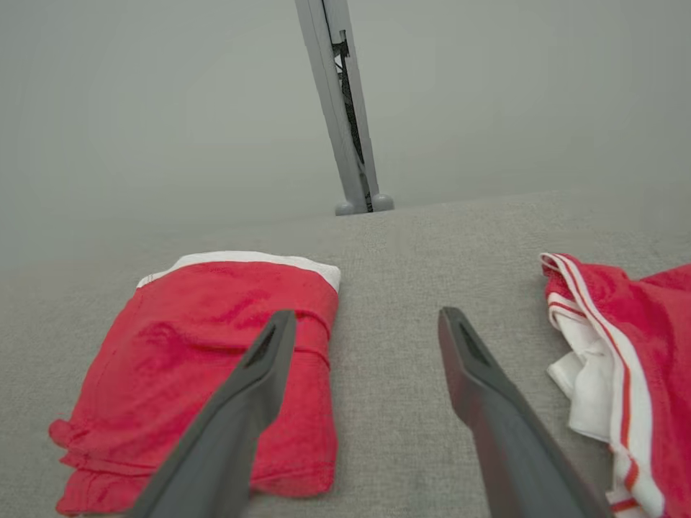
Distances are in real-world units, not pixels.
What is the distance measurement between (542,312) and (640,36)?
1.746ft

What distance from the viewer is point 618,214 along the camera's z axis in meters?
0.289

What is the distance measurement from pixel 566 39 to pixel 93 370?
67.8 centimetres

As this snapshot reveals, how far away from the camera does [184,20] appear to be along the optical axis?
572mm

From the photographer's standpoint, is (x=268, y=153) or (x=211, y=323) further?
(x=268, y=153)

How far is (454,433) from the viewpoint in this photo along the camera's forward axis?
0.170m

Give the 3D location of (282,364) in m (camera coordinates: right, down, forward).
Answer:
(-0.017, 0.029, 0.095)

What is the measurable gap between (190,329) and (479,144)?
0.556 metres

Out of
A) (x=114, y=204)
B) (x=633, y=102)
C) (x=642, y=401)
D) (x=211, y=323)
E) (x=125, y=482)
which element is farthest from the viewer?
(x=114, y=204)

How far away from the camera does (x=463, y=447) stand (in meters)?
0.164

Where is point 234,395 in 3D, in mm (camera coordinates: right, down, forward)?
(-25, 31, 81)

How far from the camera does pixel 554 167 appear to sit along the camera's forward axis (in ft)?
1.987

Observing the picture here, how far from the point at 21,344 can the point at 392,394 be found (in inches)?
13.89

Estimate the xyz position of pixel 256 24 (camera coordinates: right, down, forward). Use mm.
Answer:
(-133, -352, 564)

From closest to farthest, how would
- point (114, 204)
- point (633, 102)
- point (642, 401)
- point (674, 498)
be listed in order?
1. point (674, 498)
2. point (642, 401)
3. point (633, 102)
4. point (114, 204)

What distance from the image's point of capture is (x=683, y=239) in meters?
0.241

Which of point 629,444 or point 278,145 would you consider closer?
point 629,444

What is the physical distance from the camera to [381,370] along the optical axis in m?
0.216

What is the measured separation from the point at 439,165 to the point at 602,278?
1.554 feet

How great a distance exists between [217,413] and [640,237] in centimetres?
31.4

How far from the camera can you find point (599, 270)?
0.204 meters

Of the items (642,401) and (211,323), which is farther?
(211,323)

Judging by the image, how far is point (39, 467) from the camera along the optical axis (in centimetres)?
21.8
